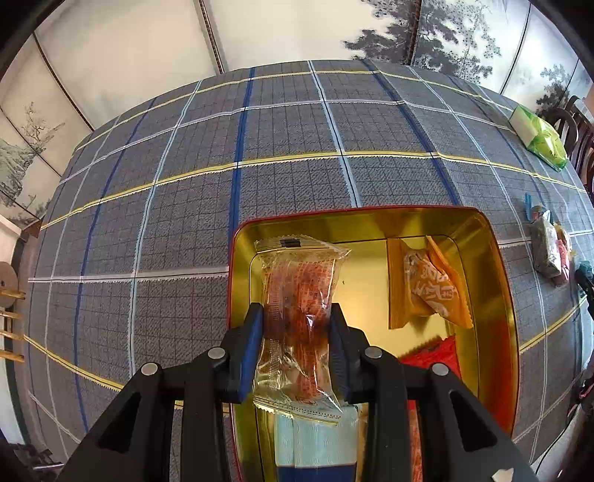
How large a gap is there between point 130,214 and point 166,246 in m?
0.080

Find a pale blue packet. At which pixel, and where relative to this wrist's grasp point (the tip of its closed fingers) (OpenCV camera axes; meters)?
(316,441), offset (0.013, 0.085, -0.024)

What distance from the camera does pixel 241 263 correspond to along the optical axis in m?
0.134

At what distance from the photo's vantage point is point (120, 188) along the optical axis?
0.743 feet

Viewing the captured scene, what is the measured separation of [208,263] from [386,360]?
15.1 cm

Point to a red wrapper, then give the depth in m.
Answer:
[434,352], 0.127 m

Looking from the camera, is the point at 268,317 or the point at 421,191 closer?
the point at 268,317

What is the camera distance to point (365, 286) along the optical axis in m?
0.159

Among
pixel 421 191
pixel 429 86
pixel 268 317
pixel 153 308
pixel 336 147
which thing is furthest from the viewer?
pixel 429 86

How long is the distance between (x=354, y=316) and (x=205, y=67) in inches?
25.35

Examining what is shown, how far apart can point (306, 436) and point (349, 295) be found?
103mm

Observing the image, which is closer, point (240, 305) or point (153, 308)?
point (240, 305)

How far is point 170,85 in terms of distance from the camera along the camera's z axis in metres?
0.430

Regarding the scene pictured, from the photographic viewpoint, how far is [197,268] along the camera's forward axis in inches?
6.88

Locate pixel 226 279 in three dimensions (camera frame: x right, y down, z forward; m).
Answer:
(-0.053, 0.021, 0.171)

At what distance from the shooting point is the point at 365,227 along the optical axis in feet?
0.489

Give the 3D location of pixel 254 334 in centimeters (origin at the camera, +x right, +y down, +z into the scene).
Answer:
(-1.7, 3.4, 8.9)

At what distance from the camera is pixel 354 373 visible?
0.220ft

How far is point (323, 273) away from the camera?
4.26 inches
